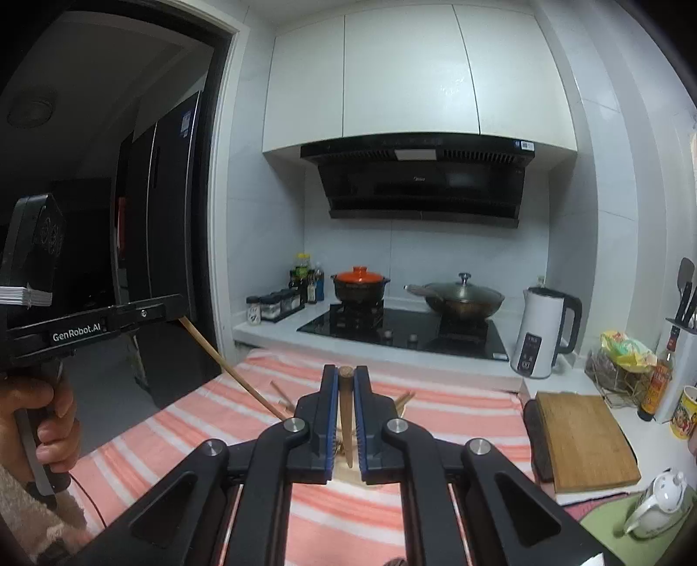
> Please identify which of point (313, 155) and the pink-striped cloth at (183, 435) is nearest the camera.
pink-striped cloth at (183, 435)
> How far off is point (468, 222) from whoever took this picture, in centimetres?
110.3
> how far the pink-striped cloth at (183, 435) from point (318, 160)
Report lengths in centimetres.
107.2
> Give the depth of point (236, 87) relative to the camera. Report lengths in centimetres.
74.0
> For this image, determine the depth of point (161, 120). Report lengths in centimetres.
91.0
